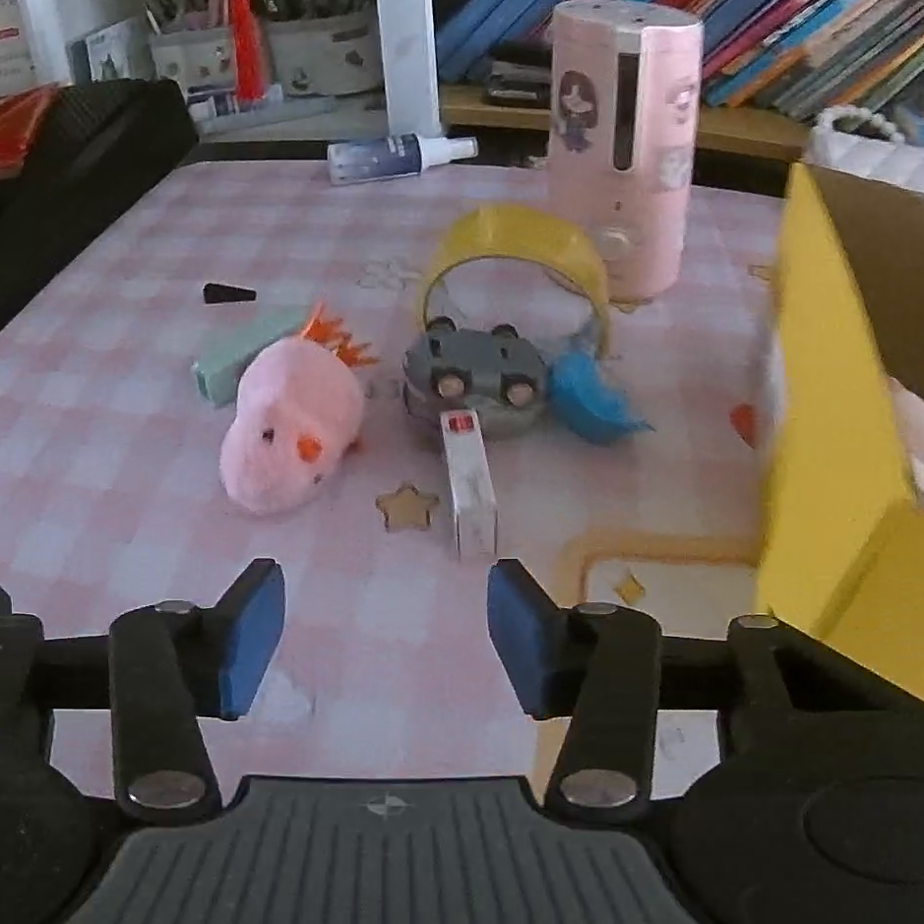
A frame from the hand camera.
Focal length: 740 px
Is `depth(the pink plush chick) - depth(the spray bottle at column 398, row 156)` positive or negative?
Negative
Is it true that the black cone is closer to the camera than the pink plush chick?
No
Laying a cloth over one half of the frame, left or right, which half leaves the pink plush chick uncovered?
Right
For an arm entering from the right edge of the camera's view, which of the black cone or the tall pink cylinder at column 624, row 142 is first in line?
The tall pink cylinder
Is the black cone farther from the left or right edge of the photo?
Right
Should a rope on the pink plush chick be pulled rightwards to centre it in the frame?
Yes
